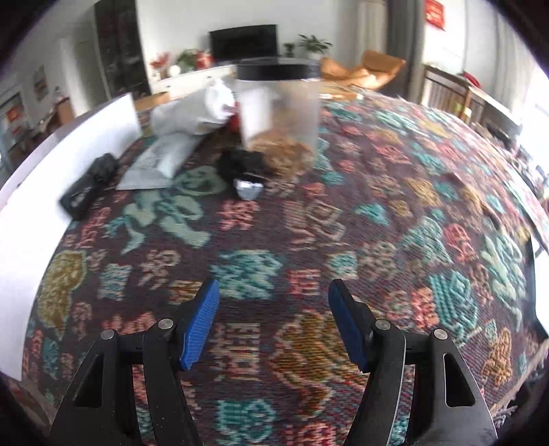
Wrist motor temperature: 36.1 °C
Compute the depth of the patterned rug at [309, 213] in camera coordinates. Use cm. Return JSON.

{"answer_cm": 18.5}

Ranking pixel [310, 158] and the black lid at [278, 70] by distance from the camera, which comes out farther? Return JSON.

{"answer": "pixel [310, 158]"}

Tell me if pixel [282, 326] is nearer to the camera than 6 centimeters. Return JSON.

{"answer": false}

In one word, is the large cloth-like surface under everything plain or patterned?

Patterned

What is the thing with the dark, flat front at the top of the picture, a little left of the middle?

It looks like a dark screen, such as a television.

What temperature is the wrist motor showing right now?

36.1 °C

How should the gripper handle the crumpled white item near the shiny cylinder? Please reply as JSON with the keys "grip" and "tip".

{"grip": "gentle pinch on a raised fold", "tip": "lift slowly so it does not snag or drag nearby things"}

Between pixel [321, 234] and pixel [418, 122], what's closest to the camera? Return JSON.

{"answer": "pixel [321, 234]"}

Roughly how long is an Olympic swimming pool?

50 metres

